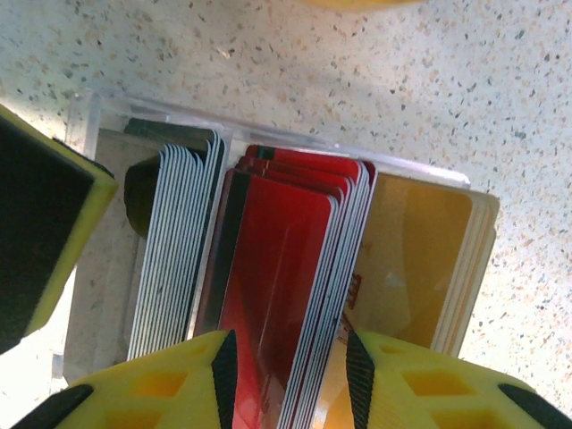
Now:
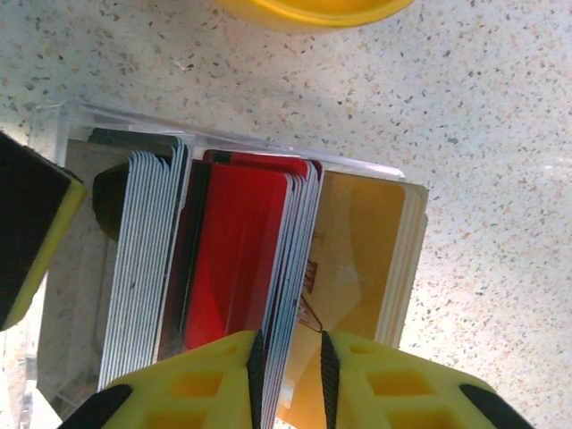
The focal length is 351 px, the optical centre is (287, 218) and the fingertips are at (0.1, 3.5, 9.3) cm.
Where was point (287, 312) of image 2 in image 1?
[326, 330]
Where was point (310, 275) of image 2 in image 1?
[353, 289]
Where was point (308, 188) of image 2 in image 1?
[358, 192]
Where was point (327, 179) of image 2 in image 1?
[379, 182]
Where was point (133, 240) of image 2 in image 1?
[162, 241]
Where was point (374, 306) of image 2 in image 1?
[427, 323]
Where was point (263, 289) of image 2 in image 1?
[301, 304]
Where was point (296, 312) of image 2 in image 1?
[336, 330]
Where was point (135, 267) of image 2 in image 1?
[163, 270]
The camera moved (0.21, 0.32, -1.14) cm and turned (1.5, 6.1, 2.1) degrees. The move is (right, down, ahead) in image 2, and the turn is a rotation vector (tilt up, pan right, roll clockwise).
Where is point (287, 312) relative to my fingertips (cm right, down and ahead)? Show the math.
Same point in image 1: (326, 330)
Lens distortion: small
With the camera's turn undone = (326, 330) rotated by (-1.5, -6.1, -2.1) degrees = (293, 339)
Disparity in y = 339 − 312 = 27 px
Pixels from centre = 339 − 218 = 121 px
Depth = (focal length × move down − pixels from centre × move ahead) ÷ disparity = (351 × 0.32 − 121 × (-1.14)) ÷ 27 = (112.32 − (-137.94)) ÷ 27 = 250.26 ÷ 27 = 9.3 cm
Right of the camera = (x − centre x) × depth ÷ focal length = (287 − 287) × 9.3 ÷ 351 = 0.0 cm
Down from the camera = (y − centre y) × depth ÷ focal length = (312 − 218) × 9.3 ÷ 351 = 2.5 cm
Offset = (right, down, depth) − fingertips = (0.0, 2.5, 9.3) − (0.1, 3.5, 9.3) = (-0.1, -1.0, 0.0) cm
Would closing now pinch that exact spot? yes
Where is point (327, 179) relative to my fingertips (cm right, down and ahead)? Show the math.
Same point in image 1: (379, 182)
Lens distortion: small
With the camera's turn undone = (379, 182) rotated by (-1.5, -6.1, -2.1) degrees = (339, 189)
Disparity in x = 339 − 327 = 12 px
Pixels from centre = 339 − 287 = 52 px
Depth = (focal length × move right − pixels from centre × move ahead) ÷ disparity = (351 × 0.21 − 52 × (-1.14)) ÷ 12 = (73.71 − (-59.28)) ÷ 12 = 132.99 ÷ 12 = 11.1 cm
Right of the camera = (x − centre x) × depth ÷ focal length = (327 − 287) × 11.1 ÷ 351 = 1.3 cm
Down from the camera = (y − centre y) × depth ÷ focal length = (179 − 218) × 11.1 ÷ 351 = -1.2 cm
Offset = (right, down, depth) − fingertips = (1.3, -1.2, 11.1) − (0.1, 3.5, 9.3) = (1.2, -4.7, 1.8) cm
Would closing now pinch that exact spot? no
